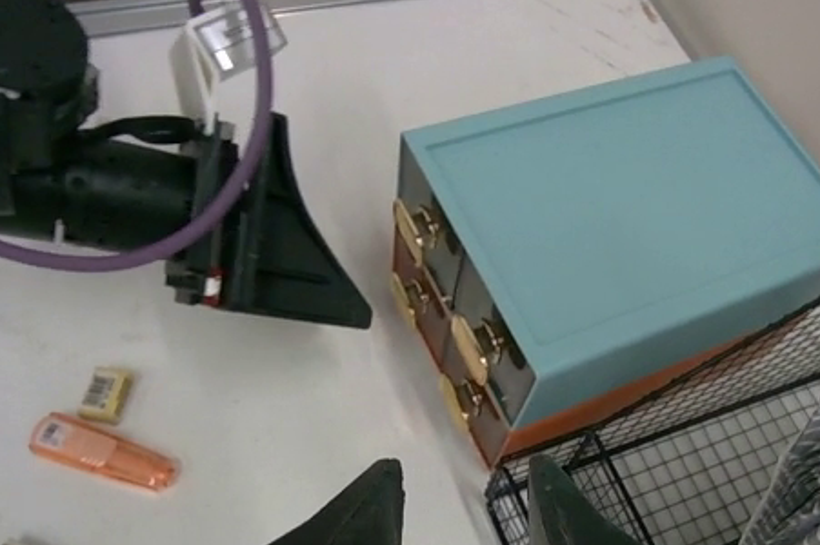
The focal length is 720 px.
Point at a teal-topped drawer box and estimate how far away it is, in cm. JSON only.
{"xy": [602, 231], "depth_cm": 38.2}
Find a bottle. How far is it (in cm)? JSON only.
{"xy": [70, 440], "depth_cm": 42.0}
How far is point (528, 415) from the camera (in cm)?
37.5
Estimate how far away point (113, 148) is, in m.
0.338
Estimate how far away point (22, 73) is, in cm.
26.5
